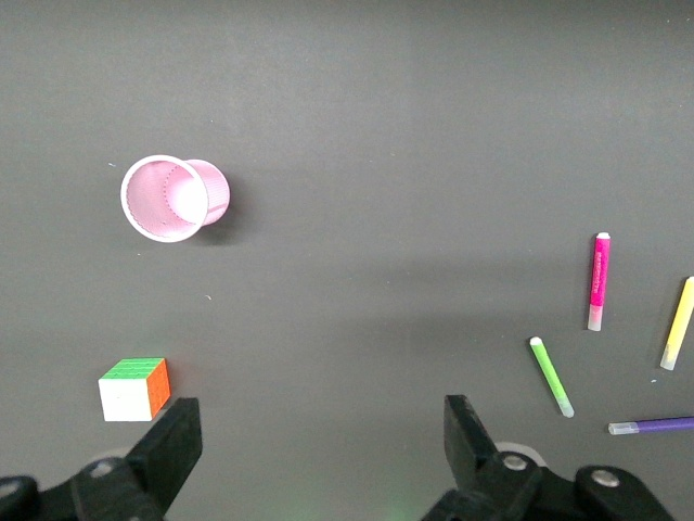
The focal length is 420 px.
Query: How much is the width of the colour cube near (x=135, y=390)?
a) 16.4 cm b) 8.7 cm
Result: b) 8.7 cm
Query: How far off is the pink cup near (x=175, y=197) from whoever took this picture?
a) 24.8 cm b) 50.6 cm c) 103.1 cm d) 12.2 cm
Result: b) 50.6 cm
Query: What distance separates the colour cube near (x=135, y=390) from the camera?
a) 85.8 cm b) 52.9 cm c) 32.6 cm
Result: b) 52.9 cm
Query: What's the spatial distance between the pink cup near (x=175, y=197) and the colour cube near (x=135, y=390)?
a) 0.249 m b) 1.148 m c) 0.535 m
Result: a) 0.249 m
